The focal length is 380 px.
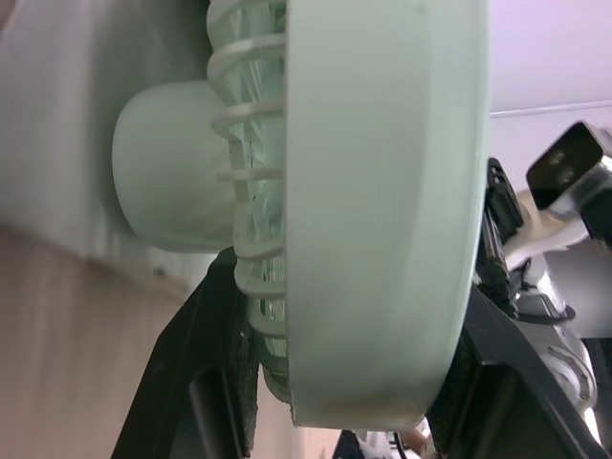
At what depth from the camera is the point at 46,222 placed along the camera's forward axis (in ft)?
0.302

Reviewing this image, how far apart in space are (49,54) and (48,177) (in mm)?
30

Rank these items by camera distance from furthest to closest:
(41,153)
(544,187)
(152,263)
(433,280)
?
(544,187)
(152,263)
(41,153)
(433,280)

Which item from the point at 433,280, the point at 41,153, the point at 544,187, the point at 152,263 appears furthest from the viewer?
the point at 544,187

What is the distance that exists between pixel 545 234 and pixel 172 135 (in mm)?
206

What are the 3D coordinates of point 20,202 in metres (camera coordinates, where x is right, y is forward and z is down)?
(-0.065, 0.085, -0.006)

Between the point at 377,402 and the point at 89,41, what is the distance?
0.375 ft

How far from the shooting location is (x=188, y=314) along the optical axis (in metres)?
0.064

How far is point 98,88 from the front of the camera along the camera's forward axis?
0.347 ft

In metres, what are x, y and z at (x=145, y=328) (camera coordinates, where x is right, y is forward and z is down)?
(-0.055, 0.129, 0.034)

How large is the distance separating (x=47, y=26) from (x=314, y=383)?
0.102 metres

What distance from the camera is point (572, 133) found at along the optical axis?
201mm

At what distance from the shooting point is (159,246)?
11.8cm

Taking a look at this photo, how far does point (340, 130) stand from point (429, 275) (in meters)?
0.024

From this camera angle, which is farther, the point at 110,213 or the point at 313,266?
the point at 110,213

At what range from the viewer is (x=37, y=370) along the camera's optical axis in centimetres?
9.0

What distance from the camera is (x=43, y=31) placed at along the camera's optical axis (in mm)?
89

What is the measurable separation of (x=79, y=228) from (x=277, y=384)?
0.069 metres

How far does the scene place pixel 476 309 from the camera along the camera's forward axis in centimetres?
6.4

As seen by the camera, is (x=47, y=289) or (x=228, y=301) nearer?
(x=228, y=301)

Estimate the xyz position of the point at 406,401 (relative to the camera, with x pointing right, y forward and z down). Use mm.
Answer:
(16, 61, 28)

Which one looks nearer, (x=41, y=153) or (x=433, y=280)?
(x=433, y=280)

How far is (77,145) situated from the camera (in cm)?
9.8
